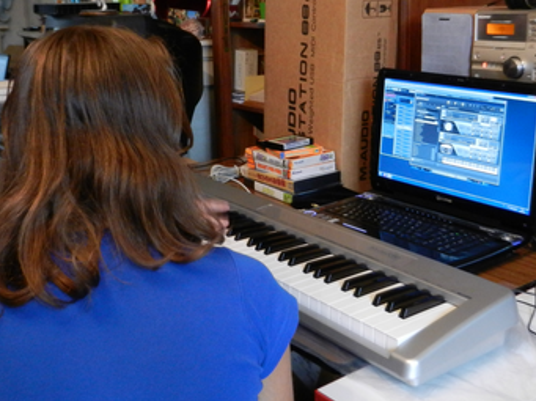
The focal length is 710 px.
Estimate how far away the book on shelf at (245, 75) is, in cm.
260.5
